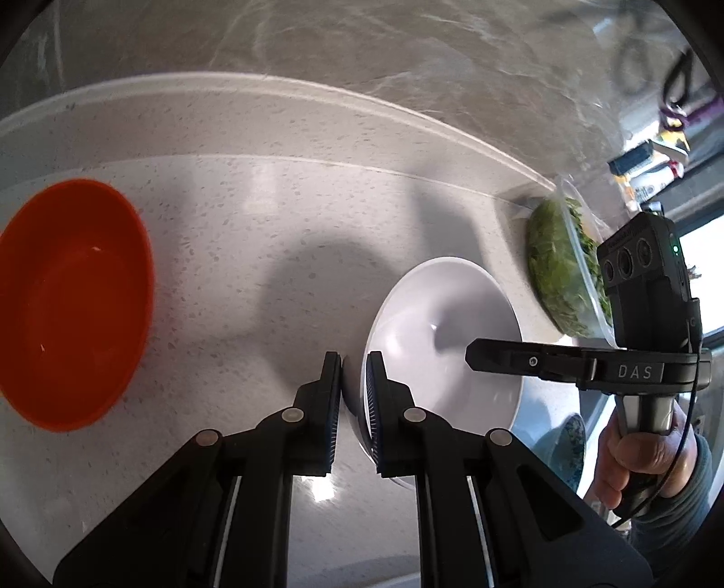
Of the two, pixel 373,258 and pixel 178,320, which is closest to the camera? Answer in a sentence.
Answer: Of pixel 373,258 and pixel 178,320, the lower depth value goes to pixel 178,320.
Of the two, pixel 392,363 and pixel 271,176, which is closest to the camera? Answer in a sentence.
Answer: Of pixel 392,363 and pixel 271,176, the lower depth value goes to pixel 392,363.
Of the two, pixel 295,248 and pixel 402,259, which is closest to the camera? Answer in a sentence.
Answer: Of pixel 295,248 and pixel 402,259, the lower depth value goes to pixel 295,248.
